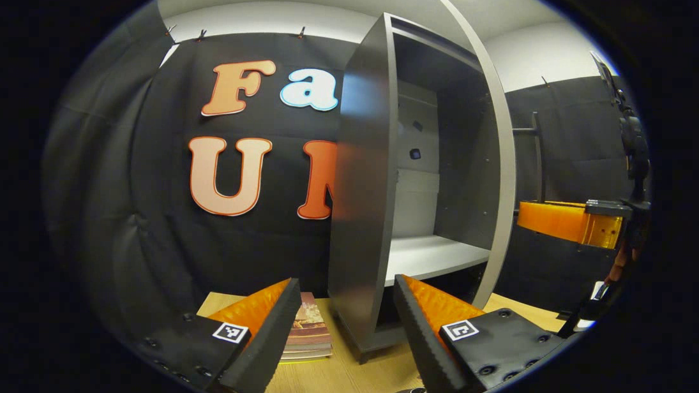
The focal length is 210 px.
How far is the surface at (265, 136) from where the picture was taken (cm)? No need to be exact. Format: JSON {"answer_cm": 65}
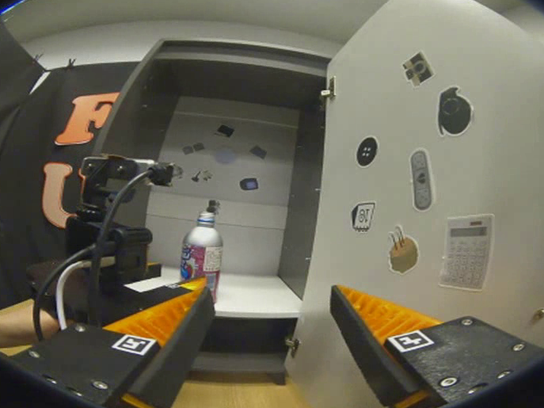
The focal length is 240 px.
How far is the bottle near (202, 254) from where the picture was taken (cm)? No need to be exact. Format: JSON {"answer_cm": 39}
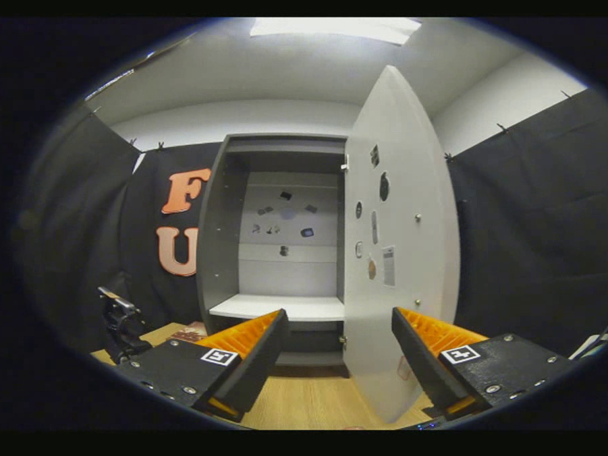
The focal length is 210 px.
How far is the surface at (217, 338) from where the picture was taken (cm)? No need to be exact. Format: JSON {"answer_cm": 9}
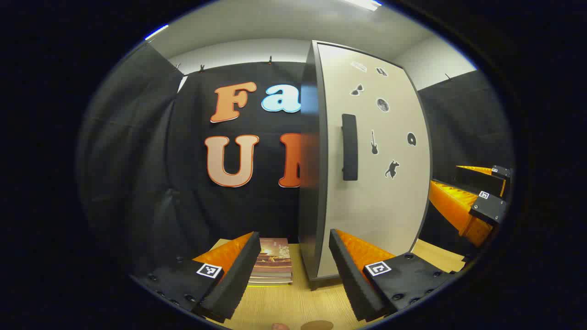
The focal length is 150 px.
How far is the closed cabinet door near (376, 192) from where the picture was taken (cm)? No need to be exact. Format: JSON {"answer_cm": 31}
